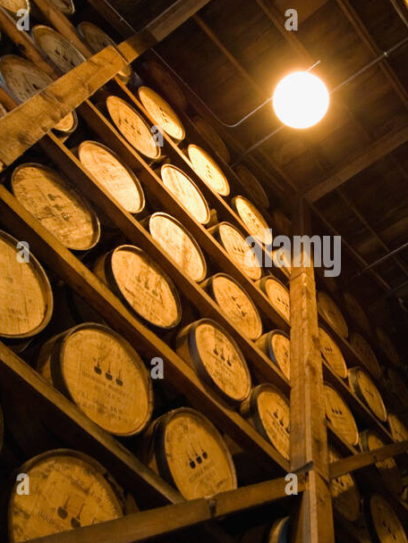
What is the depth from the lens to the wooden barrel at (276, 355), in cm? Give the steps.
Opposite edges: (257, 339), (289, 377)
Real span across the line of sight ≈ 39.0 cm
Span in the image = sqrt((289 - 257)^2 + (377 - 339)^2) = 50 px
Focal length ≈ 680 px
Distance from the camera = focal length * real span / span in the image = 680 * 39.0 / 50 = 530.4 cm
